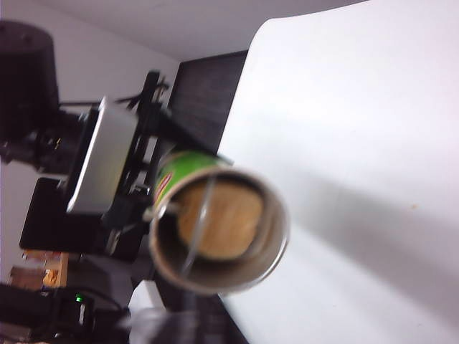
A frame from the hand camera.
the chips at (219, 218) distance (gripper tips): 8.1 cm
